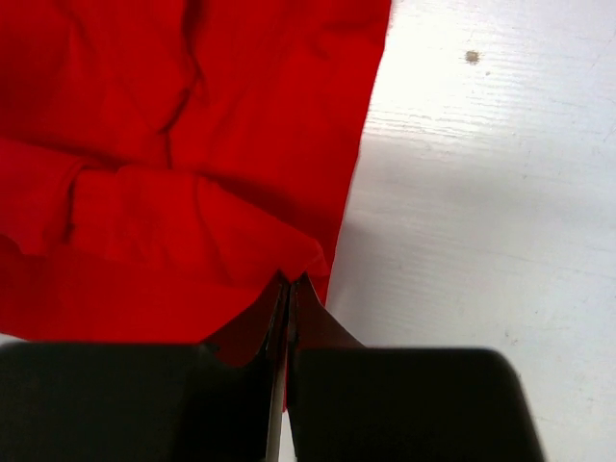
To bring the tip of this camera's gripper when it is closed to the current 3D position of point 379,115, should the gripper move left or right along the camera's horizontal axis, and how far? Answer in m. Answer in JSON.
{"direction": "right", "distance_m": 0.043}

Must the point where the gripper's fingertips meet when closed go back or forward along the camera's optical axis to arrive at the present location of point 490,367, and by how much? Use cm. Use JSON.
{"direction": "back", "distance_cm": 11.7}

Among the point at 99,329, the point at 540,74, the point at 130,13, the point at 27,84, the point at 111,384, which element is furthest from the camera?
the point at 99,329

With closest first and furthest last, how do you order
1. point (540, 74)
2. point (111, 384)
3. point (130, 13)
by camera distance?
point (111, 384) < point (540, 74) < point (130, 13)

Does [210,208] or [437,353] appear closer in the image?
[437,353]

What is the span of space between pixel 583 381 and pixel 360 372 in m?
0.248

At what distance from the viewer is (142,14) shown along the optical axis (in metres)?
0.197

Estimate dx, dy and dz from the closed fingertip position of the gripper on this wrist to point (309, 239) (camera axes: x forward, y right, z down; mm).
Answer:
(27, 7, -15)

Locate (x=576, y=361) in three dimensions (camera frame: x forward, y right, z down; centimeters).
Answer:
(21.1, 15.2, 7.1)

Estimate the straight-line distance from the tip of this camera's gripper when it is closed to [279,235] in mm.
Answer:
37

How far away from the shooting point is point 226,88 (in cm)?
20.6

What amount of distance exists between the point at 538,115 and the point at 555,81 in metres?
0.017

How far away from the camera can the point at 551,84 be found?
0.178 metres

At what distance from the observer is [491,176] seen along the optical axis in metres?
0.194

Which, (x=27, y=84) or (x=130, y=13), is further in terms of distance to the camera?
(x=27, y=84)

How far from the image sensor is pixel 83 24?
0.206m

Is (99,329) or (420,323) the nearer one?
(420,323)

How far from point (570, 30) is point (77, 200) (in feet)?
0.891

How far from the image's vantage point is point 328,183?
0.209 meters

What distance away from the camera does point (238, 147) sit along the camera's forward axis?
0.211 metres

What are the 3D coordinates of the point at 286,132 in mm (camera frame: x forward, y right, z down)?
(206, -12, -57)

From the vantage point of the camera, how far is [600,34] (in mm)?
169

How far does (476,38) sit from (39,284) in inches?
12.04

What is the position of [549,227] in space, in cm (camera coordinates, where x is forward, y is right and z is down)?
(19.5, 12.6, -0.5)

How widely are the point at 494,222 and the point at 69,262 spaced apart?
0.872ft

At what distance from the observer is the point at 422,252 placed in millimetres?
211

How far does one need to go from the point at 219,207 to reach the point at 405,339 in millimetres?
134
